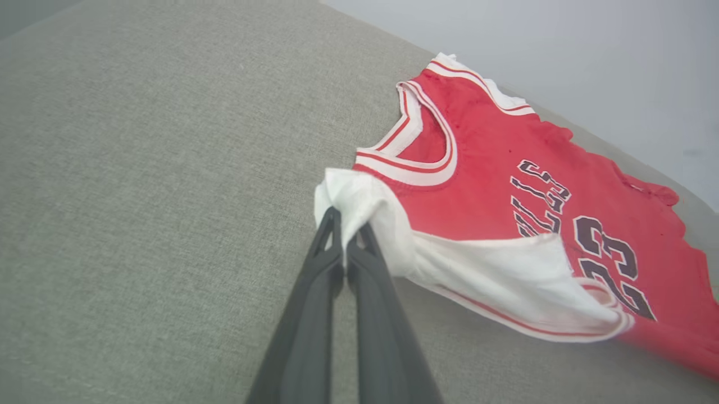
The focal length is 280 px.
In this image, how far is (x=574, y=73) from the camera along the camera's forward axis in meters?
0.593

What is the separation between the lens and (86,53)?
0.734 ft

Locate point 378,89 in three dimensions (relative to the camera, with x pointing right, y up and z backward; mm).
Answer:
(23, 115, -308)

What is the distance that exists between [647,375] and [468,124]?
0.286 metres

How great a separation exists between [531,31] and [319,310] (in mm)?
707

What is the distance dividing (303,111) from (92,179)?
0.157 metres

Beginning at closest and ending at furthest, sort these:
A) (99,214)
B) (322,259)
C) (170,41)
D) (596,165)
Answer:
(322,259)
(99,214)
(170,41)
(596,165)

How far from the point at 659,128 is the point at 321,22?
0.833 meters

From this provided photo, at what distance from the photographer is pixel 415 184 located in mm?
232

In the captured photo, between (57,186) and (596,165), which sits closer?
(57,186)

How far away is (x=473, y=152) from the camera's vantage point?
0.953 feet

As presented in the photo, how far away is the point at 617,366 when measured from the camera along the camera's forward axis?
21.8 cm

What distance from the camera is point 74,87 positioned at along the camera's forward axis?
200mm

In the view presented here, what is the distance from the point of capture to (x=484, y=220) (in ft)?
0.782

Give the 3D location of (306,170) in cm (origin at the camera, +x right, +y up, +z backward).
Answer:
(-4.0, 1.7, -21.5)

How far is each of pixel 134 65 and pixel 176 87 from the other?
4.4 centimetres

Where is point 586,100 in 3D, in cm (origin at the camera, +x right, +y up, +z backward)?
(53.7, 21.4, -63.0)

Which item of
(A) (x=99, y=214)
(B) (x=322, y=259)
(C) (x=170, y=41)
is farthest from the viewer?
(C) (x=170, y=41)

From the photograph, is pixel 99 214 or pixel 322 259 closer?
pixel 322 259

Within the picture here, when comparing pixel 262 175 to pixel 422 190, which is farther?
pixel 422 190

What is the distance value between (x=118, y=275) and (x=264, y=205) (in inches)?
3.45

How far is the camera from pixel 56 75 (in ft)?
0.662

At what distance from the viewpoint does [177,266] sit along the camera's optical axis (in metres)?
0.158
